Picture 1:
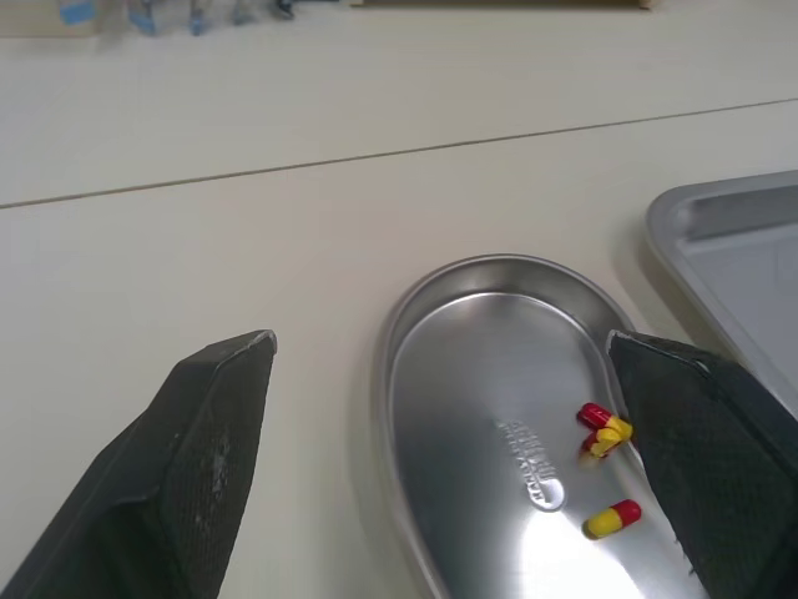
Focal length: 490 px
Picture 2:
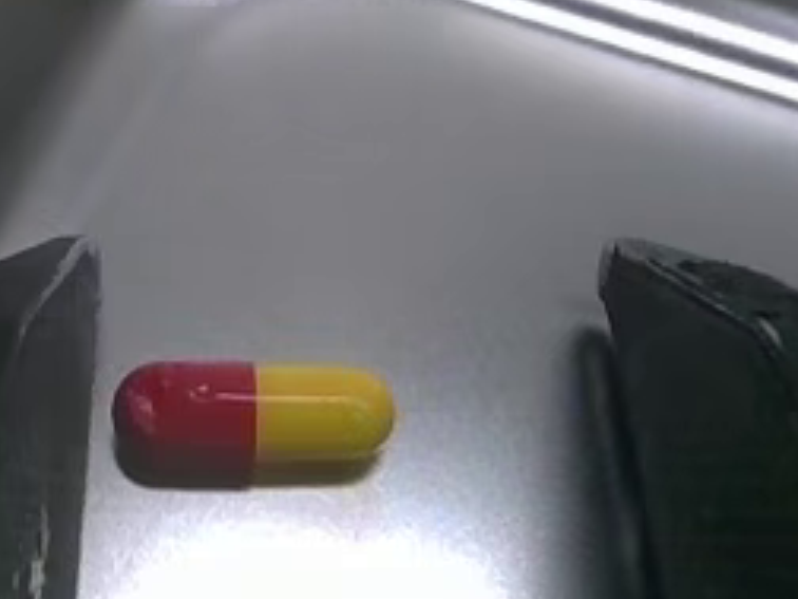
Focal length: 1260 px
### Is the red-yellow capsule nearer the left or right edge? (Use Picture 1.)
right

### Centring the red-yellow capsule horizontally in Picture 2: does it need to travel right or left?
right

